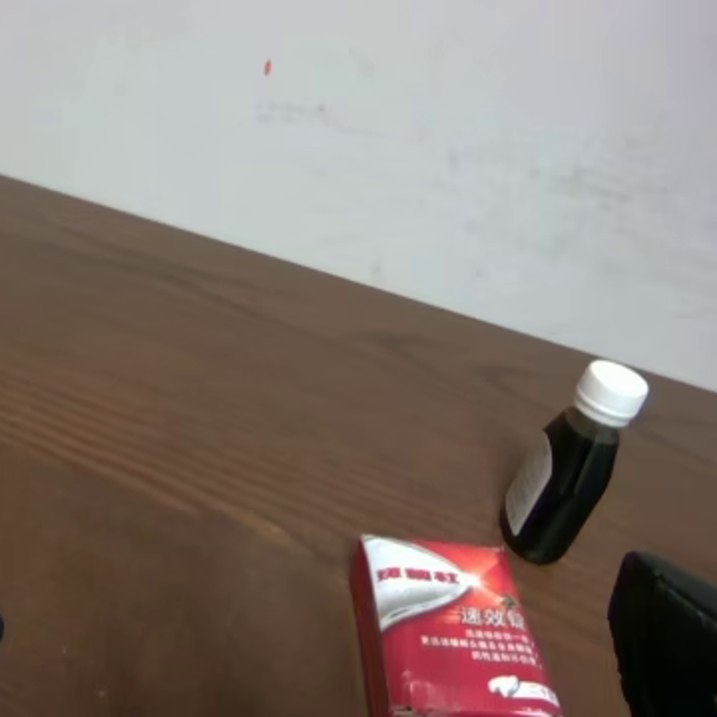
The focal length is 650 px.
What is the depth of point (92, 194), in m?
0.651
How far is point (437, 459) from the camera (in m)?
0.414
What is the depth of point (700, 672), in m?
0.070
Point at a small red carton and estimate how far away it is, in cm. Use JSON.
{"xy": [451, 650], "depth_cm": 24.9}
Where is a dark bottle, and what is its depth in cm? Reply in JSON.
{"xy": [566, 471], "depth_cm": 32.8}
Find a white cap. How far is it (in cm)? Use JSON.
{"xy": [610, 389], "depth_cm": 30.8}
